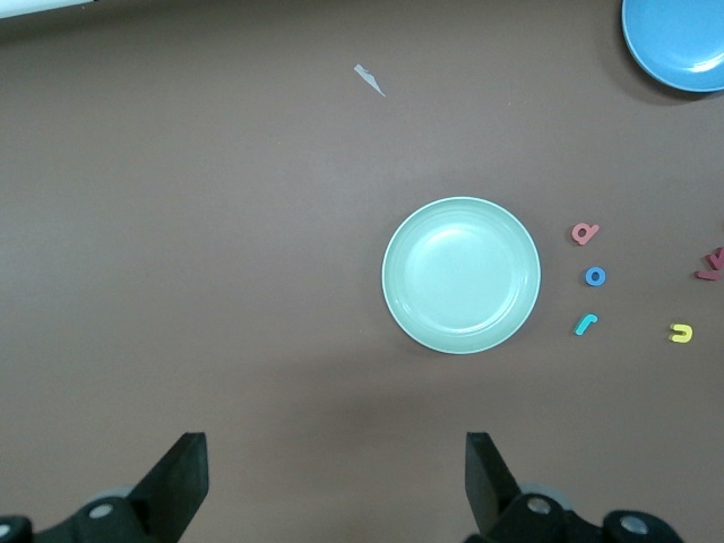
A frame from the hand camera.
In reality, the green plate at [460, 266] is 196 mm wide.
